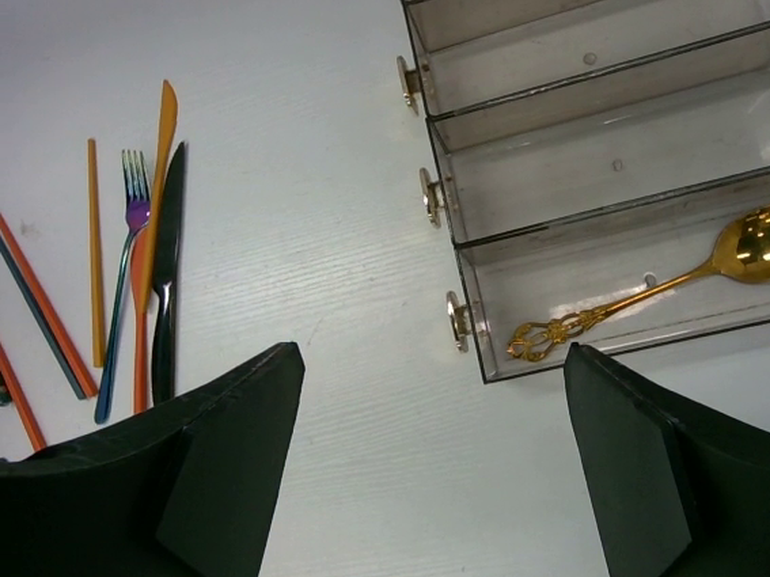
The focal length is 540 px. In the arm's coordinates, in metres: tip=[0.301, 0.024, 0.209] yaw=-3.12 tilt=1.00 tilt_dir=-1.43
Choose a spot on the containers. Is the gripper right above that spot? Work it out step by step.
Containers: pixel (611, 94)
Spot straight below the gripper: (494, 352)
Offset right in the image ≈ 0.080 m
Offset up in the image ≈ 0.161 m
Image right, in the arm's axes = (cos(yaw), sin(yaw)) = (cos(-3.12), sin(-3.12)) = (-1.000, -0.022)
Image up, in the arm's axes = (-sin(yaw), cos(yaw)) = (0.022, -1.000)
Move = offset right × image right + offset up × image up = 0.080 × (-1.000, -0.022) + 0.161 × (0.022, -1.000) = (-0.076, -0.163) m
Target = tip + move = (0.301, 0.024) + (-0.076, -0.163) = (0.225, -0.139) m
Distance to move = √((-0.076)² + (-0.163)²) = 0.180 m
Lined up (within 0.02 m)? 0.180 ≥ 0.02, so no
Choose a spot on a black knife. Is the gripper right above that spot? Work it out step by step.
Black knife: pixel (167, 268)
Spot straight below the gripper: (494, 352)
Offset right in the image ≈ -0.247 m
Offset up in the image ≈ 0.065 m
Image right, in the arm's axes = (cos(yaw), sin(yaw)) = (cos(-3.12), sin(-3.12)) = (-1.000, -0.022)
Image up, in the arm's axes = (-sin(yaw), cos(yaw)) = (0.022, -1.000)
Move = offset right × image right + offset up × image up = -0.247 × (-1.000, -0.022) + 0.065 × (0.022, -1.000) = (0.248, -0.060) m
Target = tip + move = (0.301, 0.024) + (0.248, -0.060) = (0.549, -0.036) m
Distance to move = √(0.248² + (-0.060)²) = 0.255 m
Lined up (within 0.02 m)? 0.255 ≥ 0.02, so no
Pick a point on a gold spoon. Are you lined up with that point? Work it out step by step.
Gold spoon: pixel (681, 283)
Spot straight below the gripper: (494, 352)
Offset right in the image ≈ 0.117 m
Offset up in the image ≈ 0.042 m
Image right, in the arm's axes = (cos(yaw), sin(yaw)) = (cos(-3.12), sin(-3.12)) = (-1.000, -0.022)
Image up, in the arm's axes = (-sin(yaw), cos(yaw)) = (0.022, -1.000)
Move = offset right × image right + offset up × image up = 0.117 × (-1.000, -0.022) + 0.042 × (0.022, -1.000) = (-0.116, -0.045) m
Target = tip + move = (0.301, 0.024) + (-0.116, -0.045) = (0.185, -0.021) m
Distance to move = √((-0.116)² + (-0.045)²) = 0.124 m
Lined up (within 0.02 m)? 0.124 ≥ 0.02, so no
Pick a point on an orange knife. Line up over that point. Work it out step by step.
Orange knife: pixel (156, 215)
Spot straight below the gripper: (494, 352)
Offset right in the image ≈ -0.259 m
Offset up in the image ≈ 0.107 m
Image right, in the arm's axes = (cos(yaw), sin(yaw)) = (cos(-3.12), sin(-3.12)) = (-1.000, -0.022)
Image up, in the arm's axes = (-sin(yaw), cos(yaw)) = (0.022, -1.000)
Move = offset right × image right + offset up × image up = -0.259 × (-1.000, -0.022) + 0.107 × (0.022, -1.000) = (0.261, -0.101) m
Target = tip + move = (0.301, 0.024) + (0.261, -0.101) = (0.562, -0.077) m
Distance to move = √(0.261² + (-0.101)²) = 0.280 m
Lined up to begin with (within 0.02 m)? 0.280 ≥ 0.02, so no
